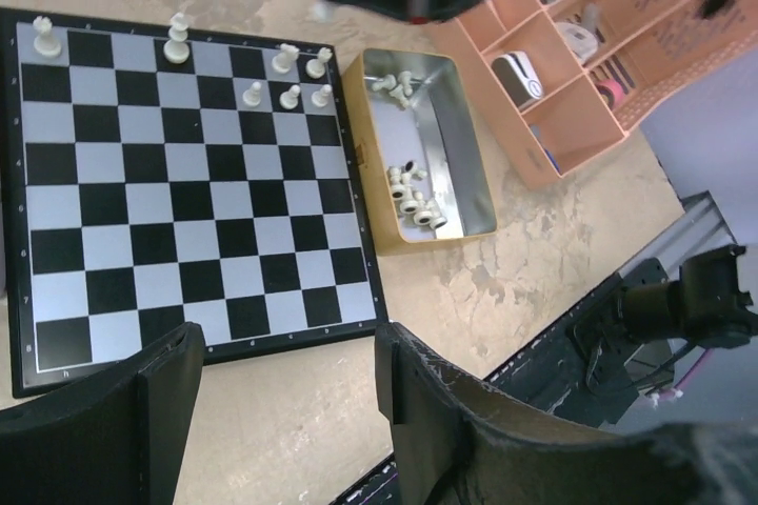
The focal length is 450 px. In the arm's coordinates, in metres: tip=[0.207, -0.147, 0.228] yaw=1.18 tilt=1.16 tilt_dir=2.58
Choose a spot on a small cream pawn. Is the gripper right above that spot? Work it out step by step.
Small cream pawn: pixel (254, 94)
Where the gripper would land: (202, 365)
Offset right in the image: about 0.024 m
Offset up in the image: about 0.224 m
Image right, in the arm's axes = (cos(yaw), sin(yaw)) = (cos(1.18), sin(1.18)) = (0.381, 0.925)
Image up, in the arm's axes = (-sin(yaw), cos(yaw)) = (-0.925, 0.381)
Move = offset right * image right + offset up * image up = 0.024 * (0.381, 0.925) + 0.224 * (-0.925, 0.381) = (-0.198, 0.108) m
Goal = tip + move = (0.207, -0.147) + (-0.198, 0.108) = (0.009, -0.039) m
Distance to move = sqrt((-0.198)^2 + 0.108^2) = 0.226 m
Lined up (within 0.02 m)? 0.226 >= 0.02, so no
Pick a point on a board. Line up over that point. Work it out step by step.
Board: pixel (185, 218)
Where the gripper would land: (202, 365)
Offset right in the image: about -0.021 m
Offset up in the image: about 0.109 m
Image right, in the arm's axes = (cos(yaw), sin(yaw)) = (cos(1.18), sin(1.18)) = (0.381, 0.925)
Image up, in the arm's axes = (-sin(yaw), cos(yaw)) = (-0.925, 0.381)
Move = offset right * image right + offset up * image up = -0.021 * (0.381, 0.925) + 0.109 * (-0.925, 0.381) = (-0.109, 0.022) m
Goal = tip + move = (0.207, -0.147) + (-0.109, 0.022) = (0.098, -0.125) m
Distance to move = sqrt((-0.109)^2 + 0.022^2) = 0.111 m
Already lined up (within 0.02 m)? 0.111 >= 0.02, so no
